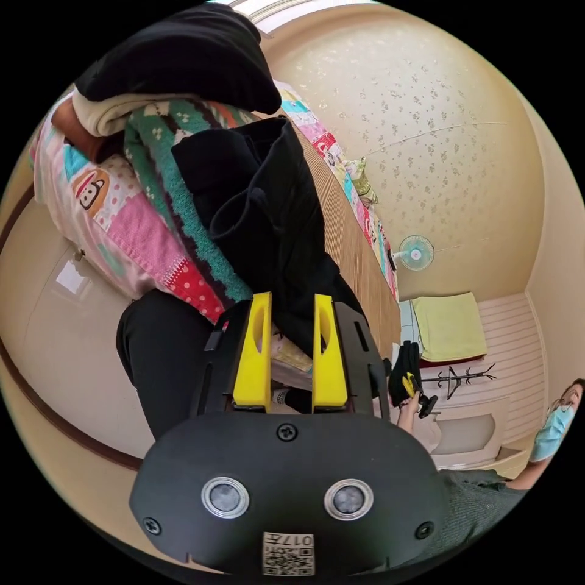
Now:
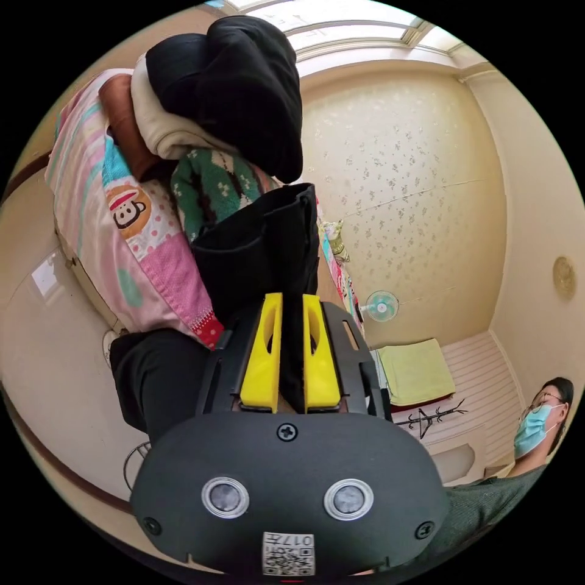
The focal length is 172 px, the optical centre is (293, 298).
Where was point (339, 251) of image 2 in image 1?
[365, 191]
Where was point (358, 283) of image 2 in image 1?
[389, 227]
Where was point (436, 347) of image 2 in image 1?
[472, 302]
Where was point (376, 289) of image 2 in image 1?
[409, 233]
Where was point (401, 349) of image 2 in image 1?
[436, 301]
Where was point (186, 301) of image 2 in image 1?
[153, 258]
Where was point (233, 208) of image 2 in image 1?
[167, 146]
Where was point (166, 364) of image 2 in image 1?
[143, 325]
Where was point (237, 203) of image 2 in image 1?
[172, 139]
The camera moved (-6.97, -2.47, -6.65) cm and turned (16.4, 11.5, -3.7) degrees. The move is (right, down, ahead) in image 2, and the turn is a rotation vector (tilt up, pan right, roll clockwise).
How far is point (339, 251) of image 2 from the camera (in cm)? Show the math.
In image 1: (365, 191)
Lens distortion: too large to triangulate
Depth by eye ≈ 161.9 cm
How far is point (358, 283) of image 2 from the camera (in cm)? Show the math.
In image 1: (389, 227)
Lens distortion: too large to triangulate
Depth by eye ≈ 210.8 cm
